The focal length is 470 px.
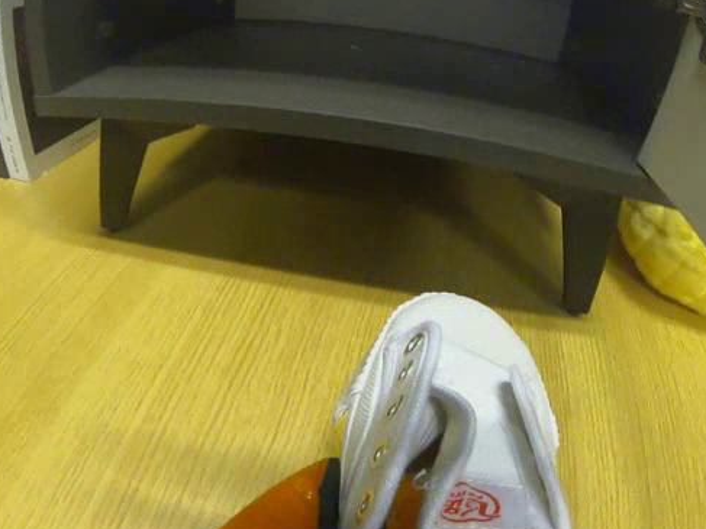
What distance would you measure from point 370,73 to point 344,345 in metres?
0.180

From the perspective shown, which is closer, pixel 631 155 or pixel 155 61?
pixel 631 155

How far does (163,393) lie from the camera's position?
0.213 metres

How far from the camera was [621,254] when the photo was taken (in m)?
0.331

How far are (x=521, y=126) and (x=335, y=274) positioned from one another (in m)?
0.146

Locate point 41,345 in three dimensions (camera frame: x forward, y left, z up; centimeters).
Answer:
(22.5, 17.8, -5.1)

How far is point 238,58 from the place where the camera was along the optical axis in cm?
27.3

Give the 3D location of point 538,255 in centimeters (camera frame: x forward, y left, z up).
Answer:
(31.9, -13.1, 0.8)

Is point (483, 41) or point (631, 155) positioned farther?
point (483, 41)

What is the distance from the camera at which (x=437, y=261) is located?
30.5 centimetres

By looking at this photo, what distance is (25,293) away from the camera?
25.4 cm

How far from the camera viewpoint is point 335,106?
0.684 feet

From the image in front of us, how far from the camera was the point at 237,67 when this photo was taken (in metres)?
0.255

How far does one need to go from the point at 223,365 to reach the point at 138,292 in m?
0.082

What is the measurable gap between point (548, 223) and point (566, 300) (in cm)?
10.3

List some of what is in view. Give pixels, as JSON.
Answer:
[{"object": "white shoe", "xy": [455, 434]}]

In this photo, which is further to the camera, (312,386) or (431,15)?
(431,15)

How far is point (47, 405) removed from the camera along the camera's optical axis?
19.7 cm
